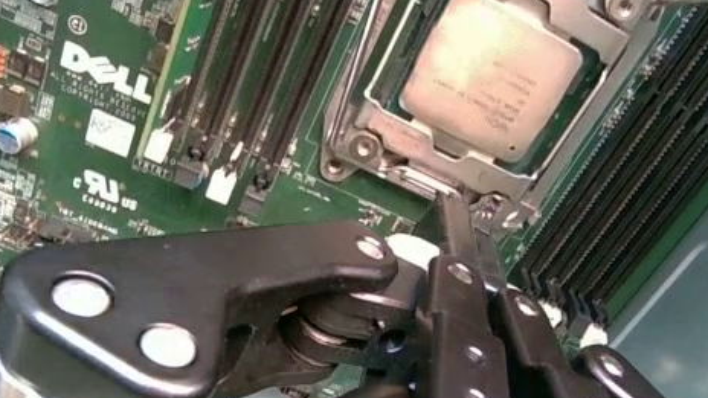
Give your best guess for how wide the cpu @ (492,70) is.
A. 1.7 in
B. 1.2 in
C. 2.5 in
A
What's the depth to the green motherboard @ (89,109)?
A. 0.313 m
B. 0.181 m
B
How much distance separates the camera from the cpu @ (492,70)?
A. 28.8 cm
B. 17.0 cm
B
